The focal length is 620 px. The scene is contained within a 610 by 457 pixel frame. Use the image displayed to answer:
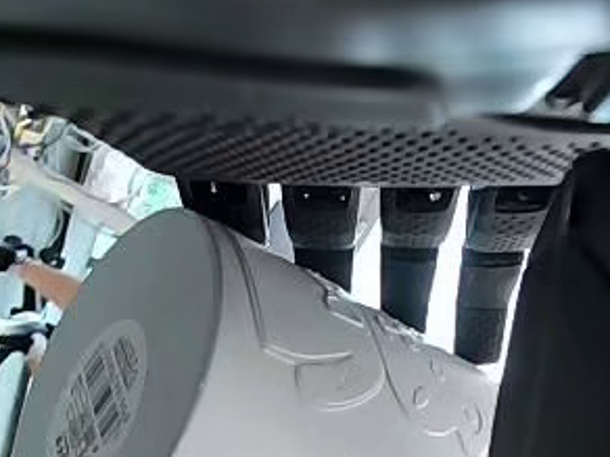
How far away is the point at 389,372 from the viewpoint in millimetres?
111

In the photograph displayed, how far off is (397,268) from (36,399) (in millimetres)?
82

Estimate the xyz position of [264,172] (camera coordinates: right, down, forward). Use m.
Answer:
(-0.006, -0.008, 0.095)

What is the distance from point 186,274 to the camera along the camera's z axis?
10.4 cm

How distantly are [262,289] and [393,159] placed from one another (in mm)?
33

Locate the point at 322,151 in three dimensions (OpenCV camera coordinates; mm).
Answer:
(3, -10, 85)

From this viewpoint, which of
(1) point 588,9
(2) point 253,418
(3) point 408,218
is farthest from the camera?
(3) point 408,218

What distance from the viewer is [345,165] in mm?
89

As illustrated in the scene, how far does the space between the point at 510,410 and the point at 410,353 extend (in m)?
0.056

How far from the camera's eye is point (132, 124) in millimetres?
82

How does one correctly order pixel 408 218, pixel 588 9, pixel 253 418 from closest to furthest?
1. pixel 588 9
2. pixel 253 418
3. pixel 408 218

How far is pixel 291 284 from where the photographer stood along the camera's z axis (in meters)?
0.108

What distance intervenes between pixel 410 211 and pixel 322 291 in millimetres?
33

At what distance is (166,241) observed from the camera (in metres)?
0.113

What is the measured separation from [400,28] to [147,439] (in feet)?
0.225

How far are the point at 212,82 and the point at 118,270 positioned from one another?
70 millimetres

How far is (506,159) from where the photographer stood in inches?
3.00

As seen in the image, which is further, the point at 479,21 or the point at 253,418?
the point at 253,418

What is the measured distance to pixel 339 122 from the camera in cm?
6.4

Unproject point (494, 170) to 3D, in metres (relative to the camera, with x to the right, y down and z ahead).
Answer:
(0.024, -0.007, 0.080)

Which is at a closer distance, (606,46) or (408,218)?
(606,46)

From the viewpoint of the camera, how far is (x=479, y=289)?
0.479 ft

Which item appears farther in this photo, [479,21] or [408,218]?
[408,218]
